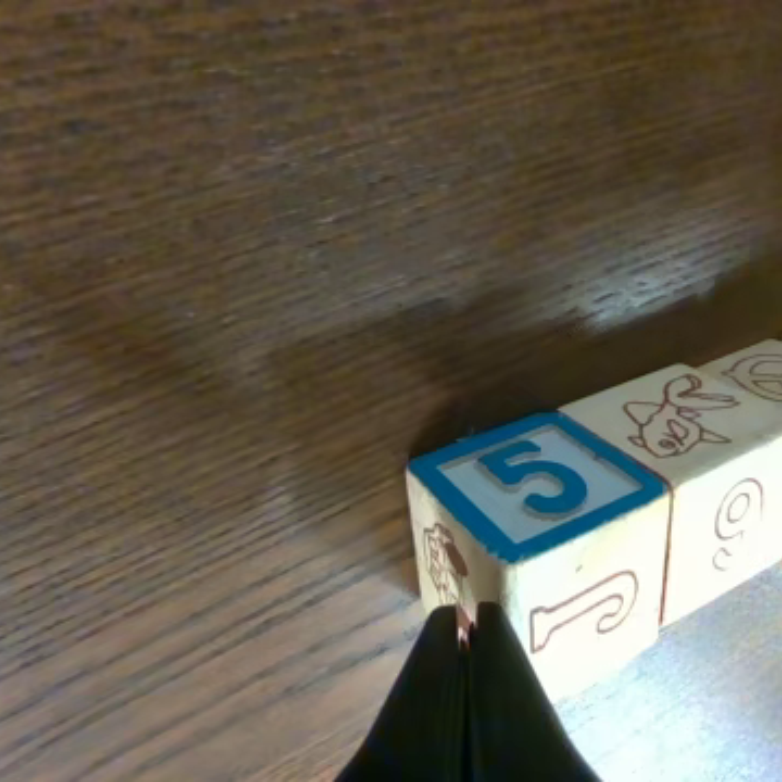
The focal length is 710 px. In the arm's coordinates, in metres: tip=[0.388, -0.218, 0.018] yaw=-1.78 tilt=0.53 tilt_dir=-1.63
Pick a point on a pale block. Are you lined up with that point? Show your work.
Pale block: pixel (711, 435)
Going straight down, the gripper lands at: (384, 539)
Gap right in the picture ≈ 0.047 m
Gap up in the picture ≈ 0.019 m
Picture right, in the arm's axes = (cos(yaw), sin(yaw)) = (cos(-1.78), sin(-1.78)) = (-0.208, -0.978)
Picture up, in the arm's axes = (-sin(yaw), cos(yaw)) = (0.978, -0.208)
Move = gap right × picture right + gap up × picture up = 0.047 × (-0.208, -0.978) + 0.019 × (0.978, -0.208) = (0.009, -0.050) m
Goal = tip + move = (0.388, -0.218) + (0.009, -0.050) = (0.397, -0.268) m
Length of the move = √(0.009² + (-0.050)²) = 0.051 m
Lined up (within 0.02 m)? 0.051 ≥ 0.02, so no
